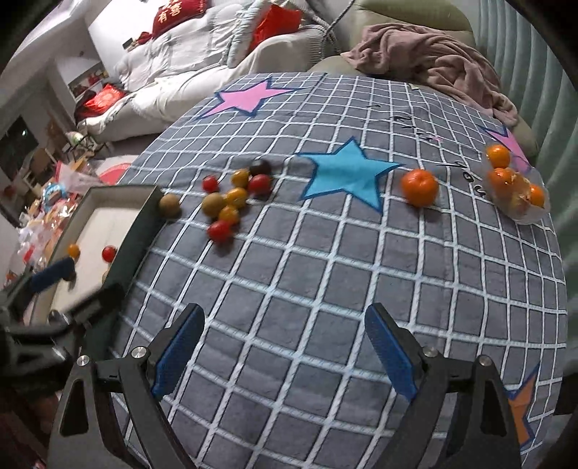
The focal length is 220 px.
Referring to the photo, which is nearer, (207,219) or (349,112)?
(207,219)

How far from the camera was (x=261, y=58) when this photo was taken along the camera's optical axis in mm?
656

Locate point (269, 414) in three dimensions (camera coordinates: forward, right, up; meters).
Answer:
(0.129, -0.010, -0.124)

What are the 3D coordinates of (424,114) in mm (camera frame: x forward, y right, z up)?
(286, 253, 236)

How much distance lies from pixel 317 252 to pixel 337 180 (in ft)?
0.30

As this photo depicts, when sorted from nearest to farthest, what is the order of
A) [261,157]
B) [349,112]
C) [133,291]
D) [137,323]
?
1. [137,323]
2. [133,291]
3. [261,157]
4. [349,112]

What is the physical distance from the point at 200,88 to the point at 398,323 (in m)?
1.29

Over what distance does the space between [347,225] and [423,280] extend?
8.7 centimetres

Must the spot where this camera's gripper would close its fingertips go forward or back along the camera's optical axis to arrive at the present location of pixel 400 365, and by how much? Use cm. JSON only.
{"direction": "back", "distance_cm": 6.2}

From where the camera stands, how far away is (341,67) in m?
0.60

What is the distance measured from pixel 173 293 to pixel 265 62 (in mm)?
923

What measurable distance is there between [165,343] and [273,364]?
9.7 centimetres

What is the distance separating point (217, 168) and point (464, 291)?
1.019 feet

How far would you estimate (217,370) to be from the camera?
0.15m

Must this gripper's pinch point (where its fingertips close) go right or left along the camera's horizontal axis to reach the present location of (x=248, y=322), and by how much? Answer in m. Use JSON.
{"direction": "left", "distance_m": 0.029}

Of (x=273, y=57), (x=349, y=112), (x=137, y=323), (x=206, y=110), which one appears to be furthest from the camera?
(x=273, y=57)

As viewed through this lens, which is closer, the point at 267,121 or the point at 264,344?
the point at 264,344

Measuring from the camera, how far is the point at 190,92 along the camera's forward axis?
0.93 metres

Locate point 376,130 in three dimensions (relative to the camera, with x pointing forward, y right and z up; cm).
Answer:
(26.7, 13.4, 16.6)

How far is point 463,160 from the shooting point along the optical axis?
22.1 cm

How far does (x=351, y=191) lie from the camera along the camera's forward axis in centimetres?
21.9

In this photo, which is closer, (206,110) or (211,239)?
(211,239)

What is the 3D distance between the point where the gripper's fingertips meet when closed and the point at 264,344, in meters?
0.05

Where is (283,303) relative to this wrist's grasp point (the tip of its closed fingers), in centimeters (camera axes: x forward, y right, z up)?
(4.4, -0.1, -0.9)

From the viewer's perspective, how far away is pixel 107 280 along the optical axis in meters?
0.17

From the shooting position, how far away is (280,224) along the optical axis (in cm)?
21.1

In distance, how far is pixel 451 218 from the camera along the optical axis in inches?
7.18
